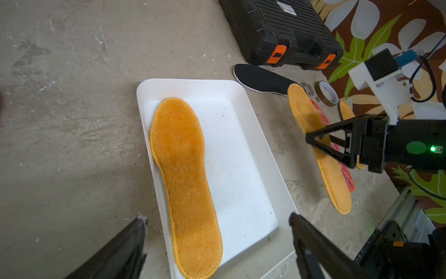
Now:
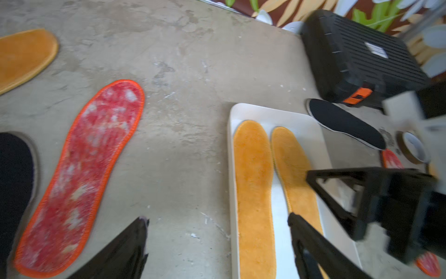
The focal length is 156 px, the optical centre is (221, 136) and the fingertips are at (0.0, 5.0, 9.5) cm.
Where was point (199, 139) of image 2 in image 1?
[107, 134]
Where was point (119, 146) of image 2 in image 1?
out of view
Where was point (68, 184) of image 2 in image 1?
out of view
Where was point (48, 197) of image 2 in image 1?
out of view
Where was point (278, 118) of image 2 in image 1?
[203, 89]
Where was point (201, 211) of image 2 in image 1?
[123, 217]
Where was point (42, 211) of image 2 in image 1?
out of view
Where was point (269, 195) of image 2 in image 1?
[203, 172]
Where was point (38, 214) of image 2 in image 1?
out of view
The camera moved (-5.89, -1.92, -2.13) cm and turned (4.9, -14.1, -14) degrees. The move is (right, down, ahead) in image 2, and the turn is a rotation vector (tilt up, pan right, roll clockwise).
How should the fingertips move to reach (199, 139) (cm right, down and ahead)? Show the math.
In image 1: (107, 134)
Lens distortion: small
Without the rotation = (107, 134) rotated by (-4.9, 14.1, 14) degrees = (160, 127)
Shift in x = 160 − 199 = -39 px
Pixels from centre = 160 − 221 = -61 px
Depth = (focal length × move right − pixels from centre × move ahead) / shift = (156 × (-5.89) − (-61) × (-2.13)) / (-39) = (-918.84 − 129.93) / (-39) = -1048.77 / (-39) = 26.9 cm
Right of the camera = (x − centre x) × depth / focal length = (199 − 221) × 26.9 / 156 = -3.8 cm
Down from the camera = (y − centre y) × depth / focal length = (139 − 136) × 26.9 / 156 = 0.5 cm
Offset = (right, down, depth) − fingertips = (-3.8, 0.5, 26.9) − (0.0, 5.0, 9.5) = (-3.8, -4.5, 17.4) cm
Between the fingers? no
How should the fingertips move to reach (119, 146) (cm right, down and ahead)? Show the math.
In image 1: out of view, so can't triangulate
Estimated depth ≈ 21.5 cm
Right of the camera = (x − centre x) × depth / focal length = (119 − 221) × 21.5 / 156 = -14.1 cm
Down from the camera = (y − centre y) × depth / focal length = (146 − 136) × 21.5 / 156 = 1.4 cm
Offset = (right, down, depth) − fingertips = (-14.1, 1.4, 21.5) − (0.0, 5.0, 9.5) = (-14.1, -3.6, 12.0) cm
Between the fingers? no
